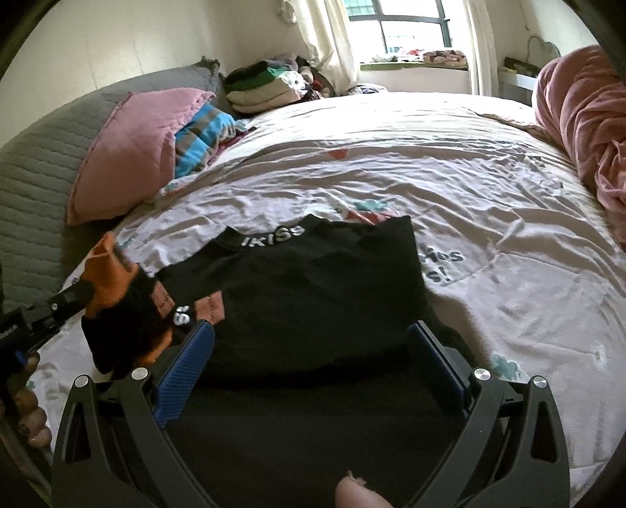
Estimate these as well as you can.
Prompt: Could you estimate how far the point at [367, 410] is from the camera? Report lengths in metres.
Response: 0.156 m

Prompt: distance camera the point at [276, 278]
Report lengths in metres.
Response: 0.285 m

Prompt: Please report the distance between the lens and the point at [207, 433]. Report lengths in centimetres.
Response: 14.8 cm

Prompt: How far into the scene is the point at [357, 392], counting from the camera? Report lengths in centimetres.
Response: 17.2 cm

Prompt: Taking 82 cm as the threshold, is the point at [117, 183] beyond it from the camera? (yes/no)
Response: no

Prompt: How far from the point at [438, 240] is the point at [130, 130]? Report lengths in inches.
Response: 34.7 in

